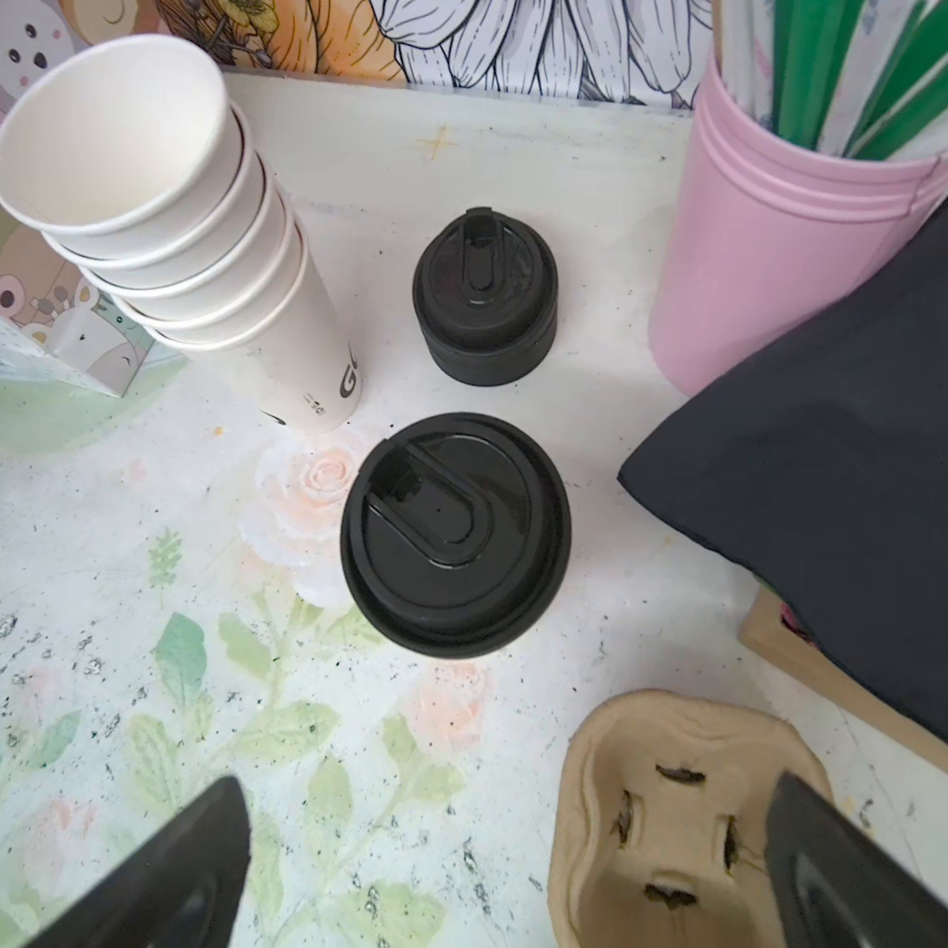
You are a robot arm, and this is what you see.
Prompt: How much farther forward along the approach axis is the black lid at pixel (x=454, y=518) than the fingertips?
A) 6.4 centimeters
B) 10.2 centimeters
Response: B

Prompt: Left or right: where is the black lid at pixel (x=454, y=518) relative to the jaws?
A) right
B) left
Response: B

